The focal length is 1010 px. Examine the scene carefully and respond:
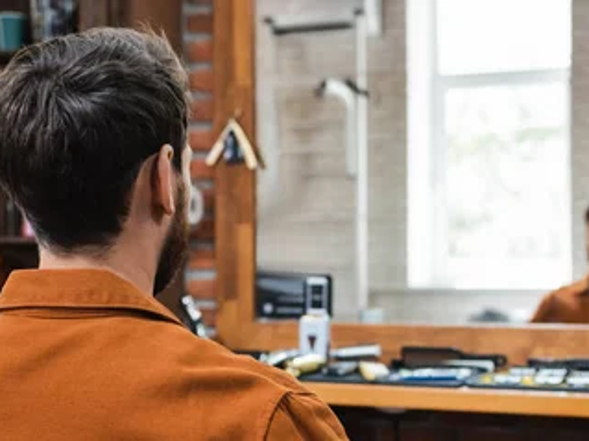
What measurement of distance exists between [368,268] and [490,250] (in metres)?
0.47

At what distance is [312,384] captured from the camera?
2275 millimetres

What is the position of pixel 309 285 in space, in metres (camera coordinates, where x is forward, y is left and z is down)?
(2.78, -0.04, 0.18)

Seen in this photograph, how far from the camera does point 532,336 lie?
8.14 feet

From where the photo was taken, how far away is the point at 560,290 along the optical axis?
2.61 m

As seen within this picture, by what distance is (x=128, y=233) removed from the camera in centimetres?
105

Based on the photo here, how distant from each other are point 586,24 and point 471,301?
87cm

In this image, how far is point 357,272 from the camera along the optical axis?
2906 mm

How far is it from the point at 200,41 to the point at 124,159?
1.94 m

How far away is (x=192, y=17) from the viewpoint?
2.89m

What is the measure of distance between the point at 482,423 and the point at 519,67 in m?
1.29

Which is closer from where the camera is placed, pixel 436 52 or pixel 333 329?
pixel 333 329

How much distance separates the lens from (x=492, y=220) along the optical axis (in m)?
3.22

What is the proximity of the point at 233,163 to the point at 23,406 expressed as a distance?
1899 mm

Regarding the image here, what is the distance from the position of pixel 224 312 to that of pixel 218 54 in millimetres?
723

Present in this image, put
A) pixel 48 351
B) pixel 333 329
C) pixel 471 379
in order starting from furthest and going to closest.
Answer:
pixel 333 329
pixel 471 379
pixel 48 351

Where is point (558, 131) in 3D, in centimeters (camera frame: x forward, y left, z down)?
(308, -81, -27)

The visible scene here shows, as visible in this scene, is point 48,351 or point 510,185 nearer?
point 48,351

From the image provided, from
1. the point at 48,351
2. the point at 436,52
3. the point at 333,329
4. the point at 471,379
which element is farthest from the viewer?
the point at 436,52

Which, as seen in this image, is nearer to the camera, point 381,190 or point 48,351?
point 48,351

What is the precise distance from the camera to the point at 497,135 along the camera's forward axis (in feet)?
10.6

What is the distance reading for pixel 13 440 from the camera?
3.01 ft

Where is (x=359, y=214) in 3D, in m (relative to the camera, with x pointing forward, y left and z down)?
(3.07, -0.20, -0.02)
